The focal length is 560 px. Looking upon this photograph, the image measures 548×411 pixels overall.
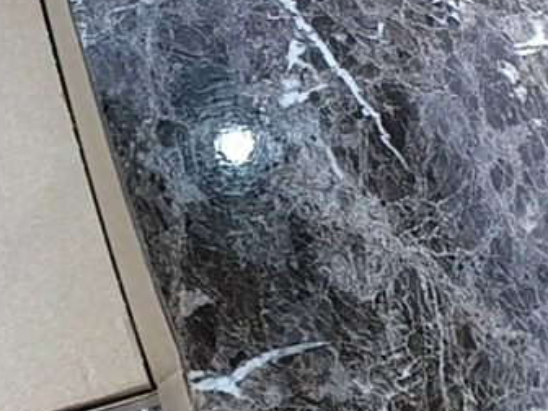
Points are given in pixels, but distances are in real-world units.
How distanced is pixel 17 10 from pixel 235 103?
0.425 feet

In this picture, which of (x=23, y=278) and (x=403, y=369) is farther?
(x=403, y=369)

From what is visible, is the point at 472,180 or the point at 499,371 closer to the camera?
the point at 499,371

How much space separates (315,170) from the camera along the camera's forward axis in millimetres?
275

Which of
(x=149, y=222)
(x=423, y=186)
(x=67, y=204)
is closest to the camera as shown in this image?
(x=67, y=204)

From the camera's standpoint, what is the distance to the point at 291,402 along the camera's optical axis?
9.25 inches

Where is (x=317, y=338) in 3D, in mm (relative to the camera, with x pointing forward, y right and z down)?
(246, 20, 59)

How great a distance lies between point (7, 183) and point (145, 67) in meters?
0.149

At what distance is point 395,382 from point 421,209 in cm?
8.4

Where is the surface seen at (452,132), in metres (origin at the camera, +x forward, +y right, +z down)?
(0.290, 0.097, -0.037)

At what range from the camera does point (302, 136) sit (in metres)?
0.280

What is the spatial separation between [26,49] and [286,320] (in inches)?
6.18

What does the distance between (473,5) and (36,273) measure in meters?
0.301

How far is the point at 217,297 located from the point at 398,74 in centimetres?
15.6

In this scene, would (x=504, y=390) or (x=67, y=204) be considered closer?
(x=67, y=204)

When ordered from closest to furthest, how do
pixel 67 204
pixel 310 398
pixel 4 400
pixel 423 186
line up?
pixel 4 400 → pixel 67 204 → pixel 310 398 → pixel 423 186

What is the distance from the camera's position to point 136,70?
0.285 m

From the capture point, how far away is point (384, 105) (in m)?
0.292

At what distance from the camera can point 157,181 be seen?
0.867 ft

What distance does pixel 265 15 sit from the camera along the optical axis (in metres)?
0.306

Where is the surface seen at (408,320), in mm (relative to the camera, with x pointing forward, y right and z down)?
(253, 63, 53)

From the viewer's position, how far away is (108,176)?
0.501 feet

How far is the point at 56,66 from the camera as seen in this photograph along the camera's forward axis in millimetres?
171
